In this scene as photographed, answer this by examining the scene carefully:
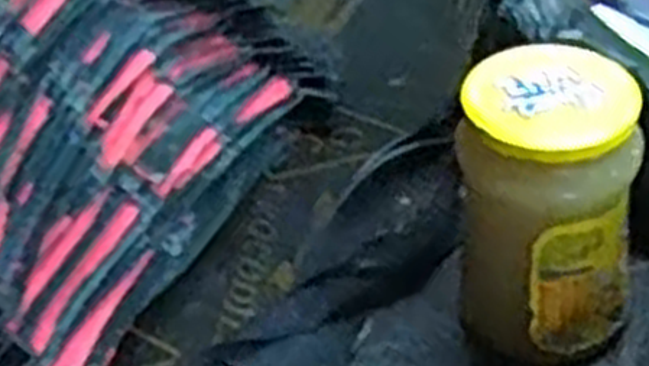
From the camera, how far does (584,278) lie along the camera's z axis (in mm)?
500

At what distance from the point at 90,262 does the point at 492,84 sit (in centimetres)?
19.6

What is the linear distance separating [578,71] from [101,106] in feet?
0.690

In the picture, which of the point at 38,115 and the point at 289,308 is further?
the point at 289,308

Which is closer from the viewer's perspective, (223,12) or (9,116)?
(9,116)

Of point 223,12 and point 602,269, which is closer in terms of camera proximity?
point 602,269

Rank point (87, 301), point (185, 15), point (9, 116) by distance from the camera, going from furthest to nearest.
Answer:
point (185, 15)
point (87, 301)
point (9, 116)

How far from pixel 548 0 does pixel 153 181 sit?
0.208 metres

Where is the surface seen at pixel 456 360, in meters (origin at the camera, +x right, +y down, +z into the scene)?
(0.062, 0.084, 0.546)

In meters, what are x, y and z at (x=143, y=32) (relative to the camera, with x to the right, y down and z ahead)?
(-0.085, -0.071, 0.546)

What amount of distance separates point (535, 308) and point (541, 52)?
11.2 centimetres

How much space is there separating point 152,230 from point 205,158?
4.5 centimetres

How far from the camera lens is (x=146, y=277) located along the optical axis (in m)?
0.559

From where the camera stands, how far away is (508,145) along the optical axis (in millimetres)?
460

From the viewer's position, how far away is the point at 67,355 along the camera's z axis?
530mm

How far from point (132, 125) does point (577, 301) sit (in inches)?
8.55

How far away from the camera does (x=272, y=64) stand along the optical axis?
0.652 m

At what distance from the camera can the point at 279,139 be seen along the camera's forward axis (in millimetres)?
656

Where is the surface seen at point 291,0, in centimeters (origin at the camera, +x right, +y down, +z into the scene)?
(-2.3, -12.5, 78.7)

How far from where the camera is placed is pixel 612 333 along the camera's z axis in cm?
53.3

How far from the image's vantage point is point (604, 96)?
18.52 inches

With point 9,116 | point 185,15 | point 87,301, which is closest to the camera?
point 9,116

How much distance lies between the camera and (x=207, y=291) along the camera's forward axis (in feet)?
1.914
